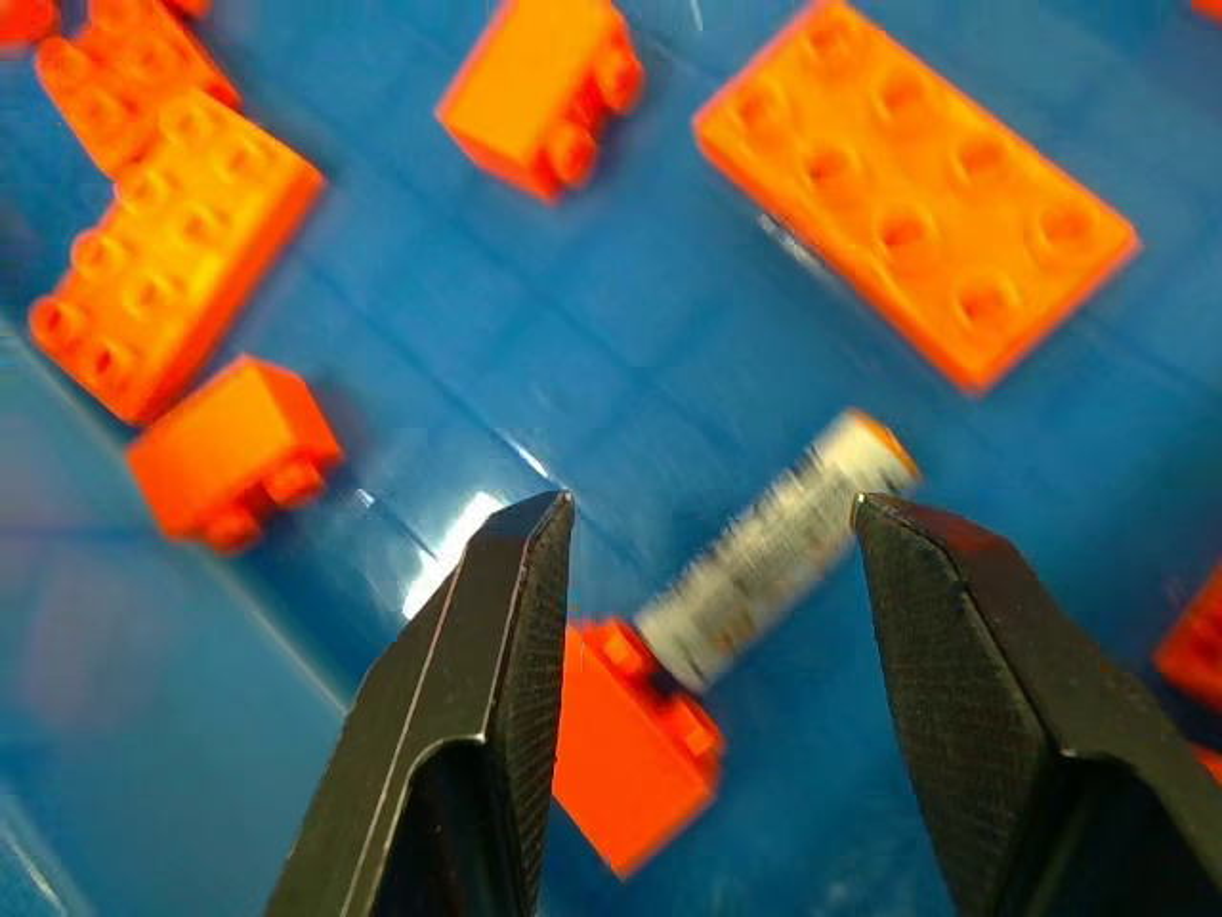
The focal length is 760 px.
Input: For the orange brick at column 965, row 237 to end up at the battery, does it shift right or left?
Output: Left.
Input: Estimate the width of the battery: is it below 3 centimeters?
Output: Yes.
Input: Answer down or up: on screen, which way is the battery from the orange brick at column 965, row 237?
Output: Down.
